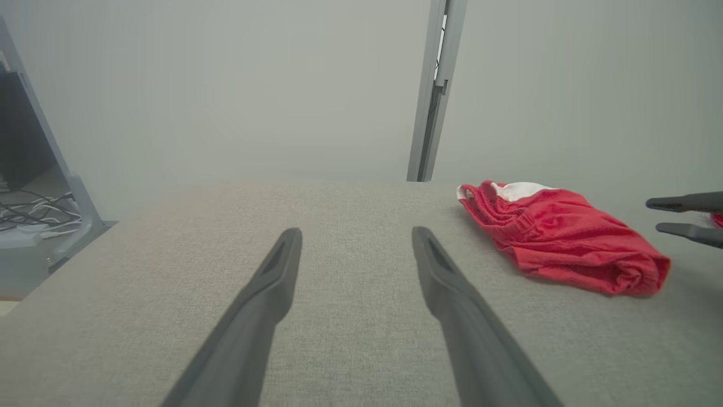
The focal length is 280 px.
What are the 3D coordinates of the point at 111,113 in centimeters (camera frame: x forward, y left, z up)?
(66.7, 63.1, 25.8)

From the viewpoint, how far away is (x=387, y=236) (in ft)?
1.020

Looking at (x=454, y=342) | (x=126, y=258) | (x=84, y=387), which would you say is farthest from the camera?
(x=126, y=258)

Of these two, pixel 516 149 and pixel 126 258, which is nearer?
pixel 126 258

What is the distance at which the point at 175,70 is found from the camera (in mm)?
620

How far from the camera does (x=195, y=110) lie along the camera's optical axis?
0.669 meters

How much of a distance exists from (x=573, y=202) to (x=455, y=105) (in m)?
0.453

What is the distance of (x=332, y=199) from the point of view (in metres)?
0.390

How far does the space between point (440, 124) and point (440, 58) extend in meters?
0.148

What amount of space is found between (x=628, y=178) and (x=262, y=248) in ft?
3.257

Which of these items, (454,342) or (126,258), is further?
(126,258)

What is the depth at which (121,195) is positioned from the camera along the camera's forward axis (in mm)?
793

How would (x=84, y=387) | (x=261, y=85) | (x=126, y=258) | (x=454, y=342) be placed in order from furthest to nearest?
(x=261, y=85) → (x=126, y=258) → (x=84, y=387) → (x=454, y=342)

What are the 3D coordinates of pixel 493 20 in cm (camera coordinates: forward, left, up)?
(58.1, -28.0, 42.2)

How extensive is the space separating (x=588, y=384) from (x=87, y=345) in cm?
36.0

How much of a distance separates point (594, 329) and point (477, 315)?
0.227m

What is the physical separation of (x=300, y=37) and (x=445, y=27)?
0.316 m

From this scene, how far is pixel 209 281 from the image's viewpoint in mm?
248

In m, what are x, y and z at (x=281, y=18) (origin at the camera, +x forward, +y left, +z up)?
(0.571, 0.172, 0.416)

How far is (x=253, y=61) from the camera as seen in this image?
2.013 ft

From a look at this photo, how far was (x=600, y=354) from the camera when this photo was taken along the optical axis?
20.0 centimetres

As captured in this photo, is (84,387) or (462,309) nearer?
(462,309)

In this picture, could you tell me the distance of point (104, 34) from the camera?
0.573 meters
